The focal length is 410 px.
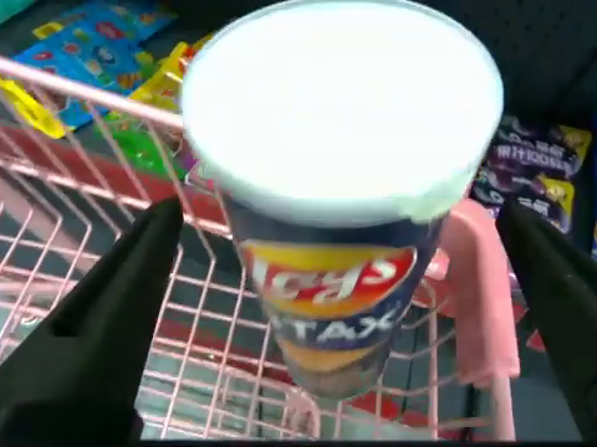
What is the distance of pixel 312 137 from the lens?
79mm

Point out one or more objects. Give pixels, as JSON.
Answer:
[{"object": "chip can", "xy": [337, 286]}]

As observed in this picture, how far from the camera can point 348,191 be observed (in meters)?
0.073

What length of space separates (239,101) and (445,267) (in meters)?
0.138

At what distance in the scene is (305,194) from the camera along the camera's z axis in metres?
0.073

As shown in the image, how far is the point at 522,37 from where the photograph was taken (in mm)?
458

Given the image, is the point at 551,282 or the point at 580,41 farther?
the point at 580,41

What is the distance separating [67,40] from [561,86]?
60.0 cm

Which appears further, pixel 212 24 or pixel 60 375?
pixel 212 24

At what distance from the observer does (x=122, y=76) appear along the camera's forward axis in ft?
1.543

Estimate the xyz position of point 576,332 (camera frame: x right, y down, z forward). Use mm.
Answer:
(61, 24, 85)

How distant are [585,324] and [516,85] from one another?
1.686ft

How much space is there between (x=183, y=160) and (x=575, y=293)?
15.71 inches

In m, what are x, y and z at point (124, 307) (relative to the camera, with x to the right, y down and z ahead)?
(-0.038, 0.019, 0.089)

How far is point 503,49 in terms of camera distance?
47.4cm

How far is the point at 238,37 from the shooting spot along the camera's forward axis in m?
0.095

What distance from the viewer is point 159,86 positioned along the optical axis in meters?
0.457

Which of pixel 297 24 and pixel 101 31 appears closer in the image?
pixel 297 24
